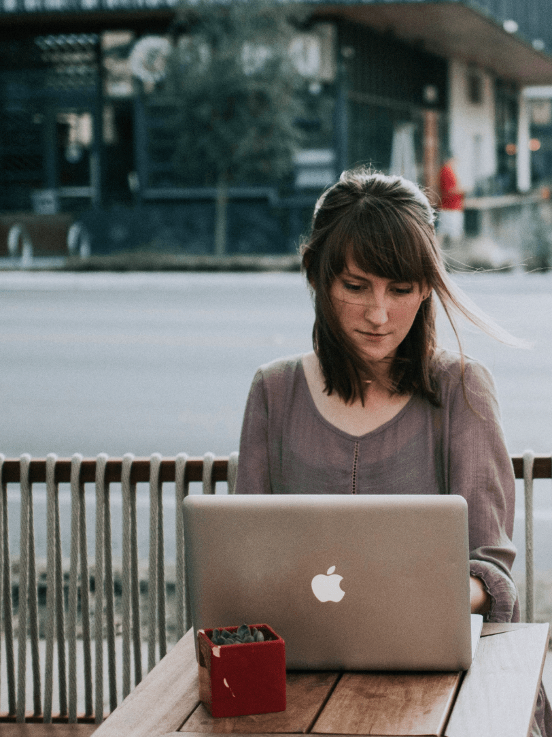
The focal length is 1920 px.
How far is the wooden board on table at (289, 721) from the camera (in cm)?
234.9
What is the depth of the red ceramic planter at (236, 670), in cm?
234.3
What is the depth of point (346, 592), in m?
2.376
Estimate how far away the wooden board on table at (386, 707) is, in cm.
235.2
